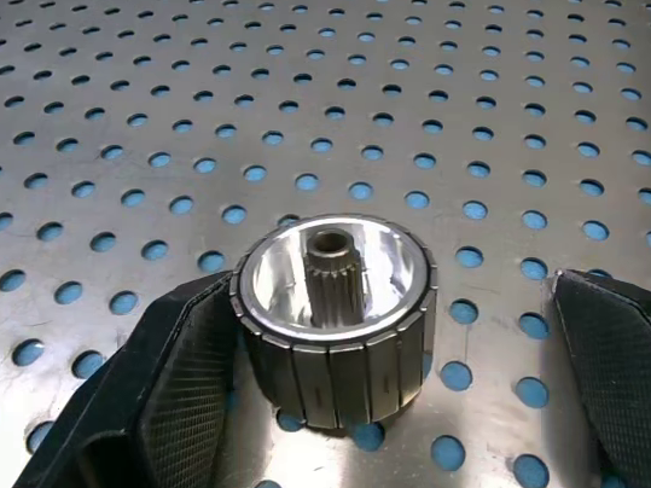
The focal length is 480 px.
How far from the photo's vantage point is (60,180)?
0.458 ft

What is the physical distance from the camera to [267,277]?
0.092m

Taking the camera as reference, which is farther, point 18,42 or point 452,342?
point 18,42

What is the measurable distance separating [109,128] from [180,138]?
0.082 ft

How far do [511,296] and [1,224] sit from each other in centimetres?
13.3

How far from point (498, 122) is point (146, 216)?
4.25 inches

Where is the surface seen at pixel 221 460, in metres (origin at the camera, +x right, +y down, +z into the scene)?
(-0.020, 0.041, 0.091)

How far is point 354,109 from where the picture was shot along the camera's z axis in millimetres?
153

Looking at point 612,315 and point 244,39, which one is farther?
point 244,39

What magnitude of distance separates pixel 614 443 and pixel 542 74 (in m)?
0.129

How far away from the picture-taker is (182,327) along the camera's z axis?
7.5 centimetres

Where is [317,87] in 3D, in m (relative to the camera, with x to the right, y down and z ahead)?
(-0.003, -0.053, 0.162)

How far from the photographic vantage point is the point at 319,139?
14.6 cm

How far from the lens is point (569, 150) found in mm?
138

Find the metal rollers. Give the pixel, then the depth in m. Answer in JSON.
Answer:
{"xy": [333, 307], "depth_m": 0.083}

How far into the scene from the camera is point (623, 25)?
0.180m

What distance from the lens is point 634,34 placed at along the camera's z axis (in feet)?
0.580

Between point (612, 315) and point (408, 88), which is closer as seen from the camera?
point (612, 315)
